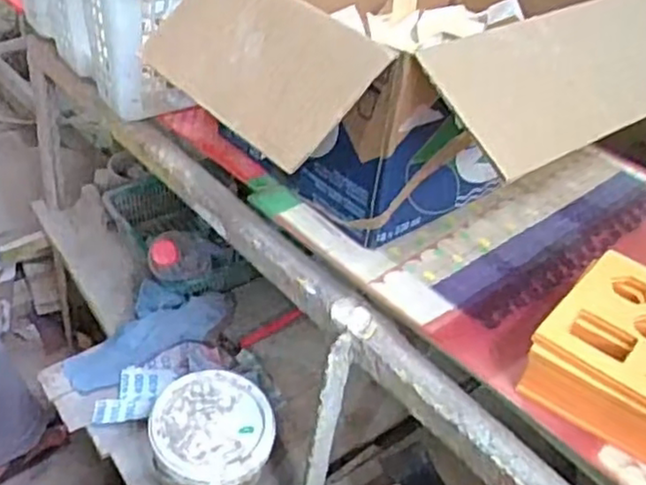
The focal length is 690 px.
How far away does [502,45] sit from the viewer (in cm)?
56.9

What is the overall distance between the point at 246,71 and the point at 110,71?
0.748 feet

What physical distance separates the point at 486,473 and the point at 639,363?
0.136m

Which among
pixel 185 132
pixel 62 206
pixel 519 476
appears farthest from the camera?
pixel 62 206

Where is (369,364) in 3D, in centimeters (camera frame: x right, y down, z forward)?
(3.9, 10.3, 58.8)

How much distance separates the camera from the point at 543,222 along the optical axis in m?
0.697

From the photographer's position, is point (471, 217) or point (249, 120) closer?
point (249, 120)

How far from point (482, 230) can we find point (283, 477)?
389mm

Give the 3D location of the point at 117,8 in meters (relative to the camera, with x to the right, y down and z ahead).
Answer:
(-0.201, -0.230, 0.671)

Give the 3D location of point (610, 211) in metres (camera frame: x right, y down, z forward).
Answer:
(0.294, -0.032, 0.730)

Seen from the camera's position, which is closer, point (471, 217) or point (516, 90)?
point (516, 90)

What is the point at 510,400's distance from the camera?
1.674ft

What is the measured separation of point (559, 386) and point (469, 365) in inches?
2.65

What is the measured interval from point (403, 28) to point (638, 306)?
38.1cm

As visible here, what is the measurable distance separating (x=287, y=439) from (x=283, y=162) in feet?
1.547

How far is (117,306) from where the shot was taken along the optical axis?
0.996 meters

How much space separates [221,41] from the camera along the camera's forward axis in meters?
0.583

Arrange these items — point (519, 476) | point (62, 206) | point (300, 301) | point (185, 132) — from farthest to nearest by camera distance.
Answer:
point (62, 206) → point (185, 132) → point (300, 301) → point (519, 476)

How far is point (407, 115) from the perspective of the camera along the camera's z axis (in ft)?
1.814

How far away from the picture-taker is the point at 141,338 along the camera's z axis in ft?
2.999

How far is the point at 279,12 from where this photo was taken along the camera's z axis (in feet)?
1.889

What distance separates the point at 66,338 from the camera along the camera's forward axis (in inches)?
50.47

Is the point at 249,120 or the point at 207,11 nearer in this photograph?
the point at 249,120
